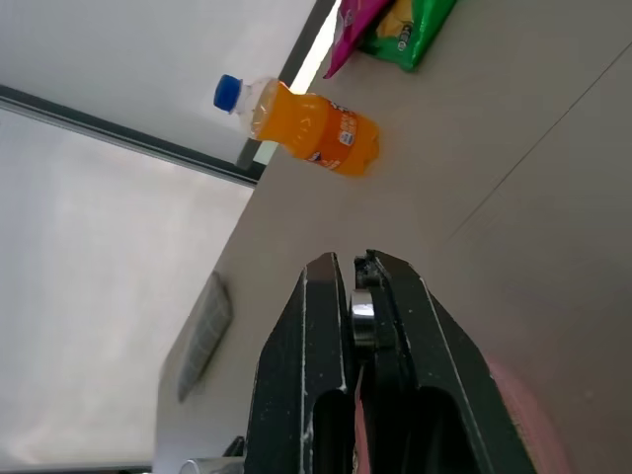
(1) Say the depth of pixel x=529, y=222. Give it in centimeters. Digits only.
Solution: 23.0
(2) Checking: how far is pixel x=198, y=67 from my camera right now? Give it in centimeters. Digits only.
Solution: 74.9
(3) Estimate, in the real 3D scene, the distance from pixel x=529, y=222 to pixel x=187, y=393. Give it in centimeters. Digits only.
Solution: 67.6
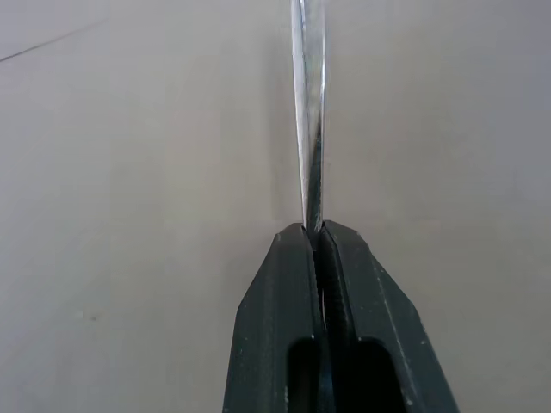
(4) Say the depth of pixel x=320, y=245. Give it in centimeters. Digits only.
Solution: 8.6
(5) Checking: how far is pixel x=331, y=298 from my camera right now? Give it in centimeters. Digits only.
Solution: 7.2
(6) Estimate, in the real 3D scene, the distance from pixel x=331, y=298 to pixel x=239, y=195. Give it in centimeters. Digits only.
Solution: 5.2
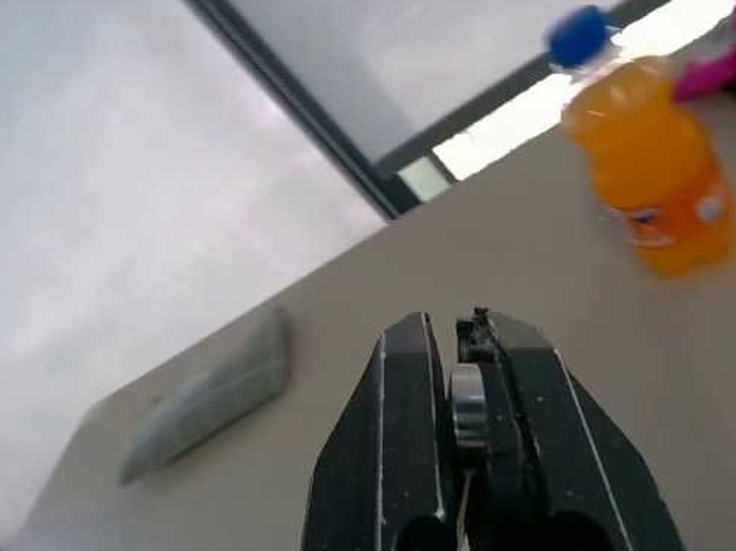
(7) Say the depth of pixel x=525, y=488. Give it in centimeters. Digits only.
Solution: 6.0
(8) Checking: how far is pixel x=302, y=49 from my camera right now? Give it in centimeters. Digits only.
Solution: 75.0
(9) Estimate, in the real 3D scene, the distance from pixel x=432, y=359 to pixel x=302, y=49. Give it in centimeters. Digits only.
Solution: 74.3
